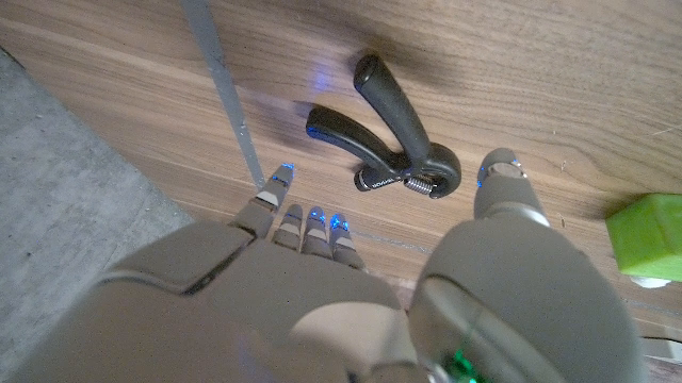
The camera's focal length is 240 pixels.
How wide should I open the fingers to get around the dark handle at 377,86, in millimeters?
Just about 20 millimeters.

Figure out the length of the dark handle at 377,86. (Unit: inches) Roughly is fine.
Maybe 3 inches.

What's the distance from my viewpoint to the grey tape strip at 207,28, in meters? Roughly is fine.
Estimated at 0.16 meters.

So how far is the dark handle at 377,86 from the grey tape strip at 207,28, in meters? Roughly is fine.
Straight line: 0.12 meters.

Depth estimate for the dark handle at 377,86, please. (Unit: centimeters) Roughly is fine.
It's 15 centimeters away.

